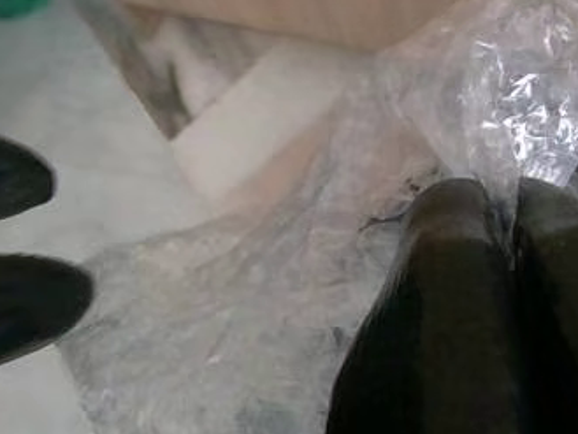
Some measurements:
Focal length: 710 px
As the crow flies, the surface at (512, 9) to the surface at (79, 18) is 94 centimeters.
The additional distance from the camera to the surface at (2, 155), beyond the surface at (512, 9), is 6 centimeters.
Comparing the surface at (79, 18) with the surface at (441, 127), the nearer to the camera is the surface at (441, 127).
